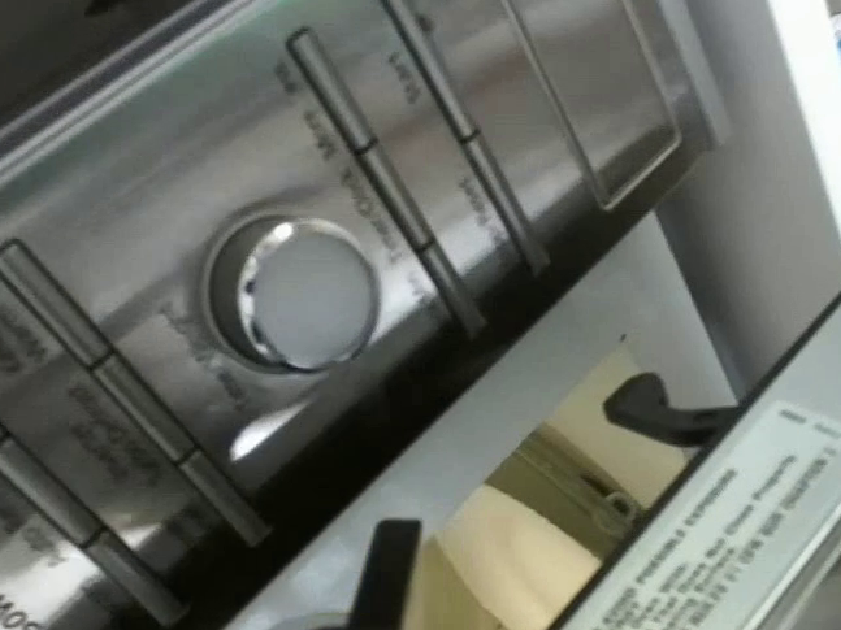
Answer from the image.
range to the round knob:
165 millimeters
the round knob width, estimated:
30 millimeters
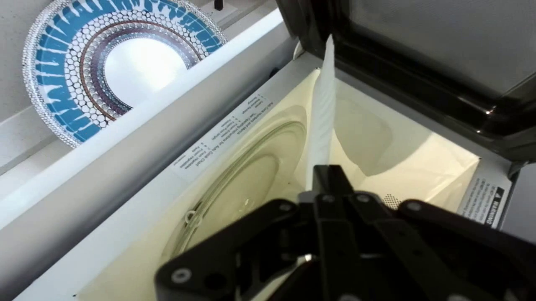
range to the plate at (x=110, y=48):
649 millimeters
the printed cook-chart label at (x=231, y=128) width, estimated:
27 millimeters
